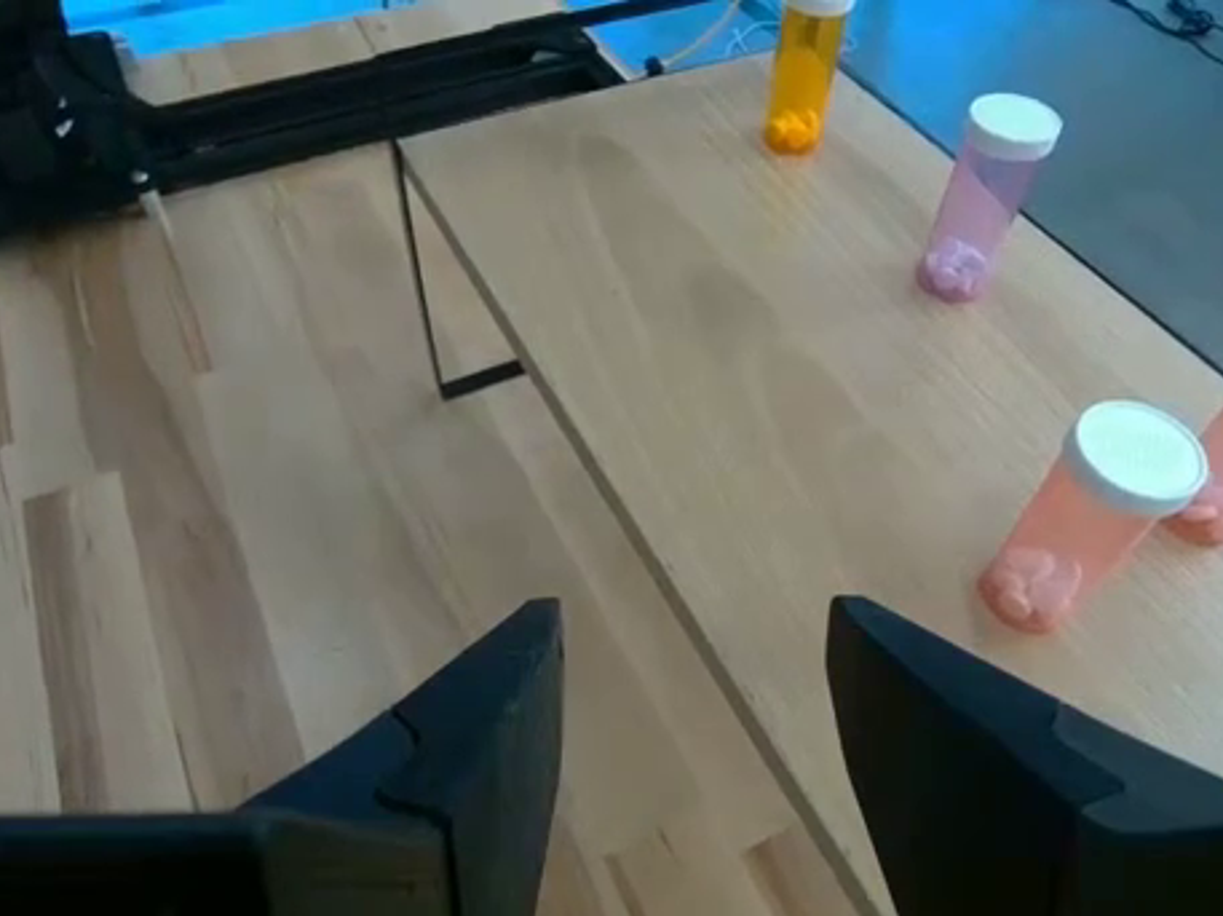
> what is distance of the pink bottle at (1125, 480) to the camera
17cm
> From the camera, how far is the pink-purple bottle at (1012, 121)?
25cm
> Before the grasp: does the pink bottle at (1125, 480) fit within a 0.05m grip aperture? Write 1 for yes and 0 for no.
1
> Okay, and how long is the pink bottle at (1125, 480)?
6cm
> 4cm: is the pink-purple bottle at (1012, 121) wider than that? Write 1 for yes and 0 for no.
0
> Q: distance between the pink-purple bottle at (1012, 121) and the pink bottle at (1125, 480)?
13cm
